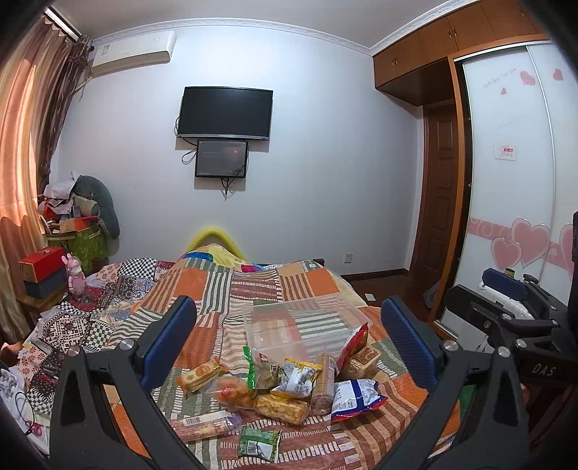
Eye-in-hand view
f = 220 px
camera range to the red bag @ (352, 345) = 13.2 in
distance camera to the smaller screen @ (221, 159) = 59.8 in
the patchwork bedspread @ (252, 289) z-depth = 31.6 in
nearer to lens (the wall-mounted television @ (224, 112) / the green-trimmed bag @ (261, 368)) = the green-trimmed bag
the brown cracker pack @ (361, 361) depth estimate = 12.5 in
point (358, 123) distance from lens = 71.5 in
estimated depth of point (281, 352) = 15.0 in
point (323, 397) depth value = 10.5 in
